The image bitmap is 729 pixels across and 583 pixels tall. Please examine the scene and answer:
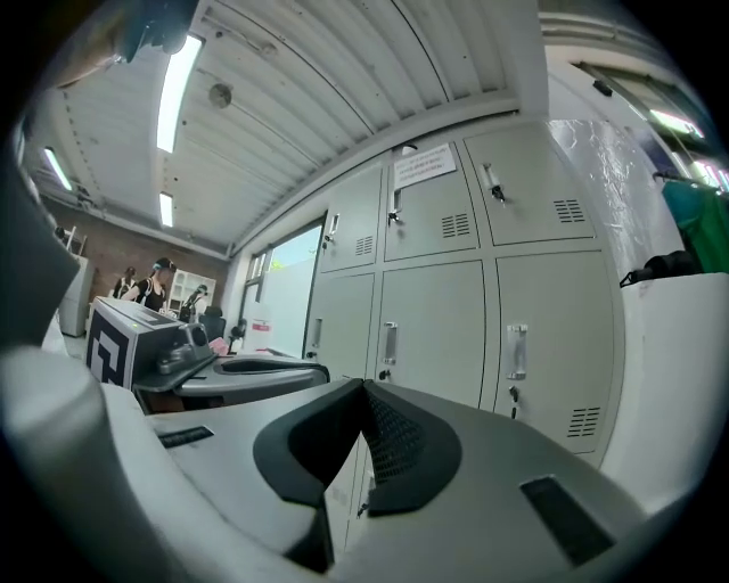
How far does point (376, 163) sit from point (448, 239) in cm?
133.1

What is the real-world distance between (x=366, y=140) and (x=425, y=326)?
1732 millimetres

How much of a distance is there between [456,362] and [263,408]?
0.373m

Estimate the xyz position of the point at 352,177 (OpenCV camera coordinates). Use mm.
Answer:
(-112, -1078, 1449)

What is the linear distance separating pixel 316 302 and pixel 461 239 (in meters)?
0.525

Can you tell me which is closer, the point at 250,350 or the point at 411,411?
the point at 411,411

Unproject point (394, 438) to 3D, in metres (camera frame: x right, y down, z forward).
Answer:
(0.015, 0.075, 0.070)

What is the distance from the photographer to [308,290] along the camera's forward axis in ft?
6.596

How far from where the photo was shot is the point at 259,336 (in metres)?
1.466

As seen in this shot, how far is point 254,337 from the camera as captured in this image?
1.440 meters

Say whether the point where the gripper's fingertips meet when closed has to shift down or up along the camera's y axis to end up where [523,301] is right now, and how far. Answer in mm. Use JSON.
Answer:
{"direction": "up", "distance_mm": 33}

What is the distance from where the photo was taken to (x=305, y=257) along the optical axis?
2268 millimetres

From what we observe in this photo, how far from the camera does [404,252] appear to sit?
1.515 feet

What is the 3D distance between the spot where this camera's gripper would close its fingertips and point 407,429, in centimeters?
5.1

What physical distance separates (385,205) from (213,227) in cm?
411.2

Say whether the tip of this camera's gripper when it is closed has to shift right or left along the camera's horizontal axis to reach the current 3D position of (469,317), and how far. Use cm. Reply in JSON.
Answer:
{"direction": "right", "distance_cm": 23.3}

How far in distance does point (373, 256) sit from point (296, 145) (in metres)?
1.760

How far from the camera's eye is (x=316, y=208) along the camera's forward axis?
6.484ft

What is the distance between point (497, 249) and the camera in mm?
321

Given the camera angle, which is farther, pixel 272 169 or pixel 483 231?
pixel 272 169

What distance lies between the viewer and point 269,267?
2962mm

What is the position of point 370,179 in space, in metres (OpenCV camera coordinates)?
(0.026, -0.453, 0.625)

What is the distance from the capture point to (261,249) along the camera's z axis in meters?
3.287

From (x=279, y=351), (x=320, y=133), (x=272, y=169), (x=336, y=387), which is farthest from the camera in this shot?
(x=279, y=351)

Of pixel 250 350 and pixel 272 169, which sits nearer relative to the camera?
pixel 250 350

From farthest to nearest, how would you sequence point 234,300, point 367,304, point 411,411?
point 234,300
point 367,304
point 411,411

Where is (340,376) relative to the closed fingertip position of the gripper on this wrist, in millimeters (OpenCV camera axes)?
(-68, 211, 389)
